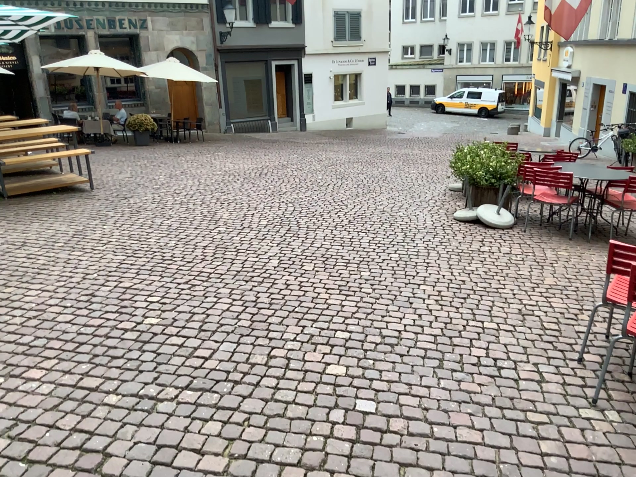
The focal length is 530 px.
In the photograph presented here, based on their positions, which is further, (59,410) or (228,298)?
(228,298)

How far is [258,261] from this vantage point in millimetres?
4953

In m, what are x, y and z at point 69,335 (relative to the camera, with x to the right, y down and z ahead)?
(-1.51, 0.60, 3.27)

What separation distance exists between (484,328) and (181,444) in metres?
2.16

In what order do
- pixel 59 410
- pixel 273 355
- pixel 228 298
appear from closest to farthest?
pixel 59 410 → pixel 273 355 → pixel 228 298

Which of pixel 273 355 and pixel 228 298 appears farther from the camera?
pixel 228 298

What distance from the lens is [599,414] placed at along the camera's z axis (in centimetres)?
254

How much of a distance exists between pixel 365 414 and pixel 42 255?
3744 mm

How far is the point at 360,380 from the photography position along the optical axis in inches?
111

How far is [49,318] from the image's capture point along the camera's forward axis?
3516 millimetres

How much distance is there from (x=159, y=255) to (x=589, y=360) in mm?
3661

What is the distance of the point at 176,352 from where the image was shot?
3.07 m

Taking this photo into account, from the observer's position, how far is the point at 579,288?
176 inches

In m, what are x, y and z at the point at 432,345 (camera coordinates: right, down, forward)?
(0.74, 0.66, 3.25)

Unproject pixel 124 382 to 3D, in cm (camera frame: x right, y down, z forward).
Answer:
(-98, 75, 274)

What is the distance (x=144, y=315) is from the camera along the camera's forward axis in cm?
358

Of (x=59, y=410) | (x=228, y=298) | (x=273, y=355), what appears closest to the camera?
(x=59, y=410)

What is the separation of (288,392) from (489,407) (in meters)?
1.00

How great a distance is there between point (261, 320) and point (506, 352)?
1.58m

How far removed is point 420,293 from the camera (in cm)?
418

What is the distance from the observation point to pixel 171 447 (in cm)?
223

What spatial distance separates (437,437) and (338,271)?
248 centimetres
